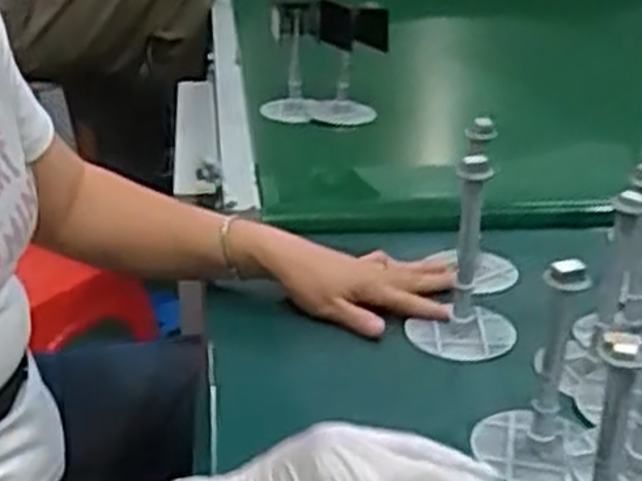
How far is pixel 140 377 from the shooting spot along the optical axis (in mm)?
1016

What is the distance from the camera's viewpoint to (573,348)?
841mm

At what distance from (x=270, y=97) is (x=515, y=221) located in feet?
1.477

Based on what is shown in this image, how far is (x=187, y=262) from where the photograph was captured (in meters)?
0.960

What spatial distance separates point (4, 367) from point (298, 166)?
889 mm

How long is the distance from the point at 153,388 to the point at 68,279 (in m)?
0.502

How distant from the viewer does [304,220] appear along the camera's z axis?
1.130 m

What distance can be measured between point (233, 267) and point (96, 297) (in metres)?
0.609

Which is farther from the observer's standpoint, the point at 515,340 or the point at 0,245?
the point at 515,340

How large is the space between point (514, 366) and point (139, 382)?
38.4 cm

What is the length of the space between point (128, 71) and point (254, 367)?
1.326 metres

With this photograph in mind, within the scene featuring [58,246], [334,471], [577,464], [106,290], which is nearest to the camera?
[334,471]

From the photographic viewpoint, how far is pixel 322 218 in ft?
3.749

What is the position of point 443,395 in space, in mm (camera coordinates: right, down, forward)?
(109, 138, 887)

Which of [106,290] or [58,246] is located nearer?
[58,246]

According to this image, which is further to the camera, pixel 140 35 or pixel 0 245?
pixel 140 35

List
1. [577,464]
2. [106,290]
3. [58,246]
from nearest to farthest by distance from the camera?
[577,464]
[58,246]
[106,290]

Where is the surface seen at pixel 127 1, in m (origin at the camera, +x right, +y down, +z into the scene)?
(-0.367, -0.451, 1.891)

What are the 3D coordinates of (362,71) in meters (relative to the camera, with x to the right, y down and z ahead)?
(0.057, -0.231, 1.375)

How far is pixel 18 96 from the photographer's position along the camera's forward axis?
87.1 cm

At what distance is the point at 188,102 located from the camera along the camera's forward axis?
1638 mm

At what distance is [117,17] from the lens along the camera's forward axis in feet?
6.367

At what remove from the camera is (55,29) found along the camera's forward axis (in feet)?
6.540
